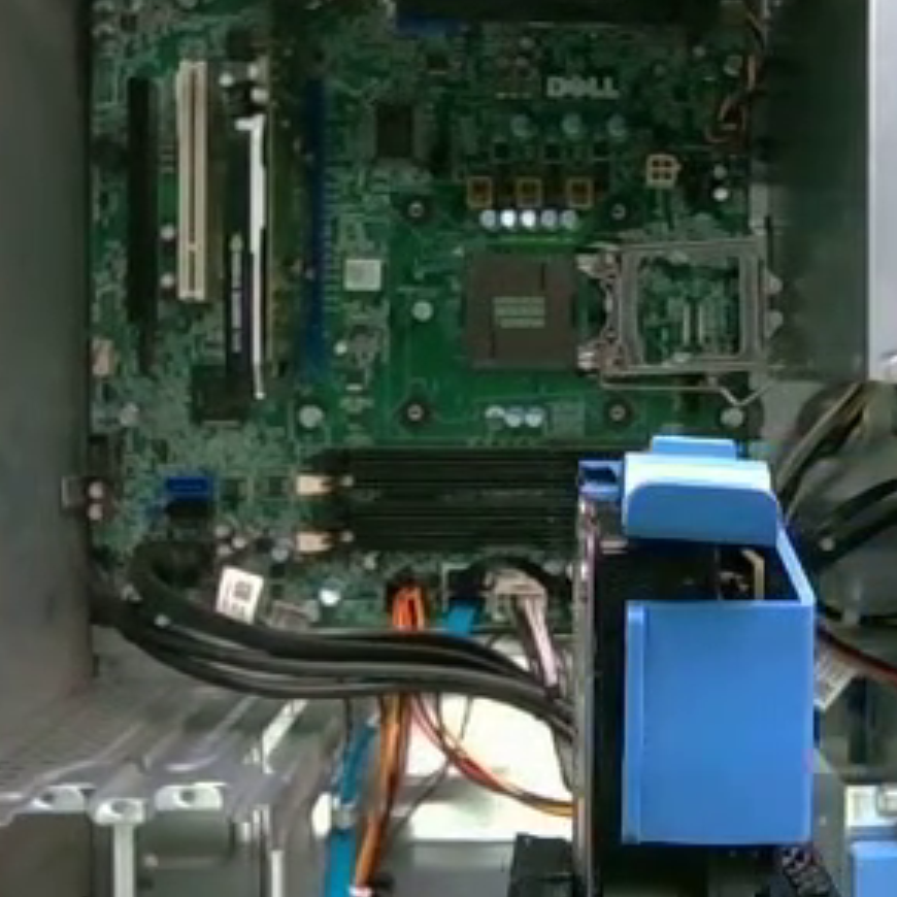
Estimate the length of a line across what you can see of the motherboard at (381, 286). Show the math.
Actual size: about 24.5 cm
Edges: (89, 284), (764, 290)
Size in pixels = sqrt((764 - 89)^2 + (290 - 284)^2) = 675 px
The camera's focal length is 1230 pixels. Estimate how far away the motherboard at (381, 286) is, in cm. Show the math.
Depth = focal length * actual size / size in pixels = 1230 * 24.5 / 675 = 44.6 cm
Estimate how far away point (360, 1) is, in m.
0.450
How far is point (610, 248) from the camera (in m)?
0.448
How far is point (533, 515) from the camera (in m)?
0.451
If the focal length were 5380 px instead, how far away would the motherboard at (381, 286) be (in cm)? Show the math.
Depth = focal length * actual size / size in pixels = 5380 * 24.5 / 675 = 195.3 cm
